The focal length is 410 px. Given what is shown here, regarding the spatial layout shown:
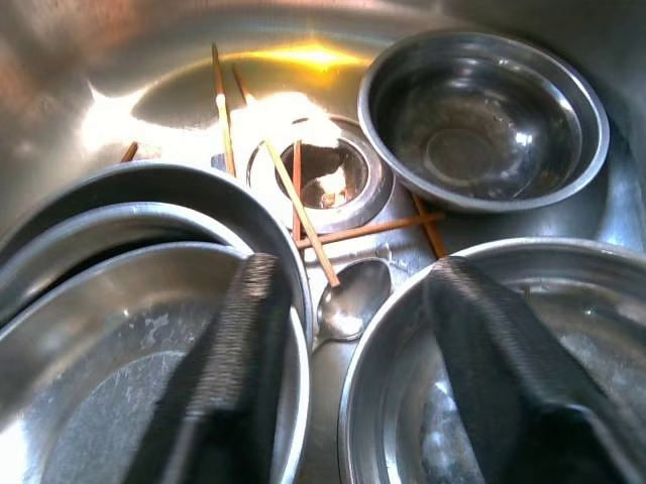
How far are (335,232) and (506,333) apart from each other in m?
0.22

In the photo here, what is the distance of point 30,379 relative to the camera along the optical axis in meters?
0.18

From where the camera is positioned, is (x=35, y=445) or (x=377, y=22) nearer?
(x=35, y=445)

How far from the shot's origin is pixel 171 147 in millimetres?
321

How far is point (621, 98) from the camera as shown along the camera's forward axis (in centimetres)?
26.4

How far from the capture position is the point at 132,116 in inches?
12.85

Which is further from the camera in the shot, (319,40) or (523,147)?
(319,40)

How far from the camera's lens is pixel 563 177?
0.26 m

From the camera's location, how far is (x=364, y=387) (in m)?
0.17

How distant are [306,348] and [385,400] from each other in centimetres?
5.5

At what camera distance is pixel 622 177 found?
0.26 metres

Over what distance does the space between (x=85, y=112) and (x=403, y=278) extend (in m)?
0.27

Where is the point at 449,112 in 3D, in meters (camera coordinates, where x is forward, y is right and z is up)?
(0.309, 0.094, 0.095)

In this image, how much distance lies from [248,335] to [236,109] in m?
0.30

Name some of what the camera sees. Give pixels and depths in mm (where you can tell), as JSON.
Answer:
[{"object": "drain", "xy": [328, 176], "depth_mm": 314}, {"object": "separate steel bowl", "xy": [565, 344]}, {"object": "small steel bowl", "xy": [485, 115], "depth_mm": 307}, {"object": "spoon", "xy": [353, 296], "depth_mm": 250}]

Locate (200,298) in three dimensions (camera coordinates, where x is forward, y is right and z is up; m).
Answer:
(0.196, -0.060, -0.029)

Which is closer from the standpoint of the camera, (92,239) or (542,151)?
(92,239)

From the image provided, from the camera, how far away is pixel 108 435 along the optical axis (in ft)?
0.58
